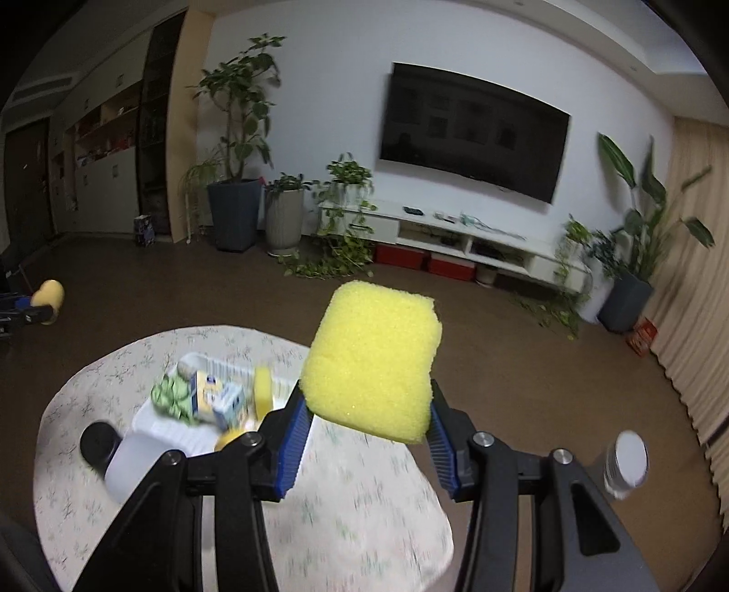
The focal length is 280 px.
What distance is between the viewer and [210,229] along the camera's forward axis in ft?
7.179

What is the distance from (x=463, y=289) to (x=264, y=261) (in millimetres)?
1400

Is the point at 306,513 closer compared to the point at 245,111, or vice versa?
the point at 306,513

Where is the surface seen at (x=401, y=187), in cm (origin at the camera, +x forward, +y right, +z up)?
(185.2, 26.2, 92.6)

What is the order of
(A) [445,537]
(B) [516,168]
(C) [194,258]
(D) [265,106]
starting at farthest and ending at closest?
(C) [194,258], (B) [516,168], (D) [265,106], (A) [445,537]

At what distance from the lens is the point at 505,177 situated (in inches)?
63.92

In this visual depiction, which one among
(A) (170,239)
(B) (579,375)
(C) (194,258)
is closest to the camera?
(B) (579,375)

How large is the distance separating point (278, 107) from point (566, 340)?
2.646 metres

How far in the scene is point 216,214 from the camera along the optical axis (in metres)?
1.735

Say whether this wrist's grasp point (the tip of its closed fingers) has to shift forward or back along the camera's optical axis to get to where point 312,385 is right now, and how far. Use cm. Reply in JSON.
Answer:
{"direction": "back", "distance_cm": 2.4}

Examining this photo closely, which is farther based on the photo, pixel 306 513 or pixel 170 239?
pixel 170 239

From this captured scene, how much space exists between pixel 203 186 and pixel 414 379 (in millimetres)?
2451

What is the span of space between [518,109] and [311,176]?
5.252 feet

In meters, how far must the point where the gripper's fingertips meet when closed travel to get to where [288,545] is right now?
0.279

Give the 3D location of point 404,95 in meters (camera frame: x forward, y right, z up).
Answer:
(1.445, 0.268, 1.498)

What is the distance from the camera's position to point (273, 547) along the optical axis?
0.772 ft

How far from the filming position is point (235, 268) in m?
1.732

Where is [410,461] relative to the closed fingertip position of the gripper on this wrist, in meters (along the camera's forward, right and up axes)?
(0.238, 0.066, -0.177)

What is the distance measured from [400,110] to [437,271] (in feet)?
3.927

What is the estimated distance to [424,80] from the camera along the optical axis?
1354mm

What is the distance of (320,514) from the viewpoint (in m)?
0.286

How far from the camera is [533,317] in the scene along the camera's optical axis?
5.543 feet

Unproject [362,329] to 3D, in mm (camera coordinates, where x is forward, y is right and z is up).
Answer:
(111, -1, -5)

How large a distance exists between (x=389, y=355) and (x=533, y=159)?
7.042ft

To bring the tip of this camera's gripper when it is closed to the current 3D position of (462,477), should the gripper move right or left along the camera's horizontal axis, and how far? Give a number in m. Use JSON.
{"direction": "right", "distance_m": 0.026}

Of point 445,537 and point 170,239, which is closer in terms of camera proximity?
point 445,537

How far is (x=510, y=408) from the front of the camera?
3.421ft
